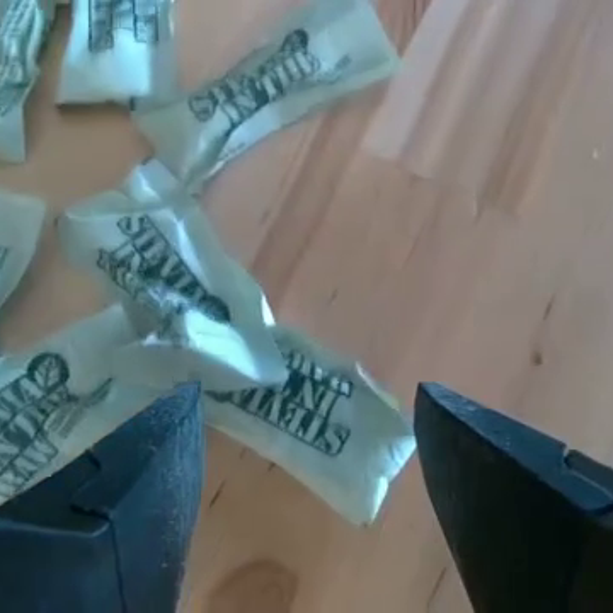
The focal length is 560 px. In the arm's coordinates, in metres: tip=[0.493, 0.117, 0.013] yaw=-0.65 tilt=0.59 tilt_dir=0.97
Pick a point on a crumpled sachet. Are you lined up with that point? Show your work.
Crumpled sachet: pixel (220, 348)
Spot straight below the gripper: (314, 404)
Gap right in the picture ≈ -0.018 m
Gap up in the picture ≈ 0.011 m
Picture right, in the arm's axes = (cos(yaw), sin(yaw)) = (cos(-0.65), sin(-0.65)) = (0.796, -0.605)
Picture up, in the arm's axes = (-sin(yaw), cos(yaw)) = (0.605, 0.796)
Move = gap right × picture right + gap up × picture up = -0.018 × (0.796, -0.605) + 0.011 × (0.605, 0.796) = (-0.008, 0.020) m
New position = tip + move = (0.493, 0.117) + (-0.008, 0.020) = (0.485, 0.137) m
Distance to move = √((-0.008)² + 0.020²) = 0.022 m
Lined up (within 0.02 m)? 0.022 ≥ 0.02, so no
